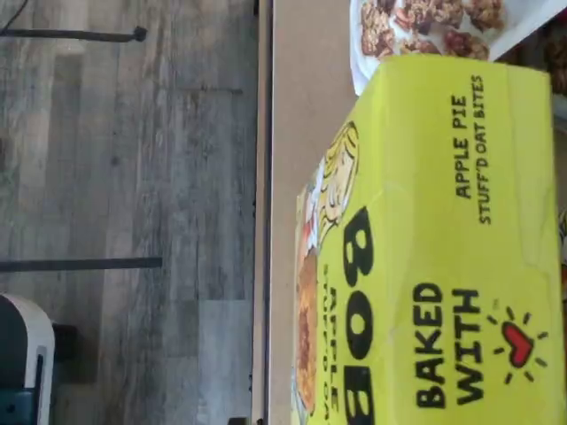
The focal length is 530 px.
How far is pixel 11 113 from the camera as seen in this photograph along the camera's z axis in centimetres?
103.2

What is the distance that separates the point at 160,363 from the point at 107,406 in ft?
0.364

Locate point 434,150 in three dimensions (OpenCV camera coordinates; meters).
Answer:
(0.037, -0.018, 0.138)

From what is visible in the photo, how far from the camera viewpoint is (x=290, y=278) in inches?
10.98

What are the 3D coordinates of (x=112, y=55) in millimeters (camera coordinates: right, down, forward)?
(-356, -333, 1075)

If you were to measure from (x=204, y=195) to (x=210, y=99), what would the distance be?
0.199m

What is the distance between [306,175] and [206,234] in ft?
2.410

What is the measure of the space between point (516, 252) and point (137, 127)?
0.997 metres

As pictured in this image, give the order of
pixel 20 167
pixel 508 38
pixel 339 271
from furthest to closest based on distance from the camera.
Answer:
pixel 20 167
pixel 508 38
pixel 339 271

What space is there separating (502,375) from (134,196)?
956mm

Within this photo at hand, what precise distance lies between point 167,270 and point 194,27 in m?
0.503

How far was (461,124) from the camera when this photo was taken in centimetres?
14.0

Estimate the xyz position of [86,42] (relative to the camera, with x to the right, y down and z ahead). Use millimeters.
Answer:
(-410, -361, 1078)

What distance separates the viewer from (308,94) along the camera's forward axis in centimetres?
30.3

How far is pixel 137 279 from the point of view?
97.7 cm

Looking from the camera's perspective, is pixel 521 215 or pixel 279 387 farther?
pixel 279 387

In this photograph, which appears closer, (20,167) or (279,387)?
(279,387)

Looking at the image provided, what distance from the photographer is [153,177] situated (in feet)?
3.358

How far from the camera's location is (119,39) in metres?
1.085

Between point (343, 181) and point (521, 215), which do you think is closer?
point (521, 215)

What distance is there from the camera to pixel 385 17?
0.257 metres

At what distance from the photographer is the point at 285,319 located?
27.4 centimetres

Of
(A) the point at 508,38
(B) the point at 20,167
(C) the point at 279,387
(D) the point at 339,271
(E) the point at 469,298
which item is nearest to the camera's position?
(E) the point at 469,298
